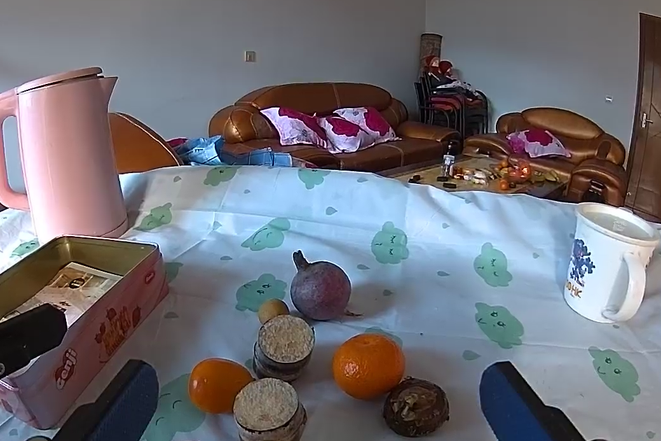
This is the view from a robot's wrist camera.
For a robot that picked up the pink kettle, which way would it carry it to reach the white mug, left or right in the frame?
right
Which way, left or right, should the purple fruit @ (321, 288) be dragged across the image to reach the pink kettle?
left
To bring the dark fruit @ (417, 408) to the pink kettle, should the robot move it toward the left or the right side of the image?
left
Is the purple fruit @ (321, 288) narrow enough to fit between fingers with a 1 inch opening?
No.
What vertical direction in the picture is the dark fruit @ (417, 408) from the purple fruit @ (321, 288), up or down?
down
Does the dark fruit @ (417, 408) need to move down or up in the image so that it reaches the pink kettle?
up
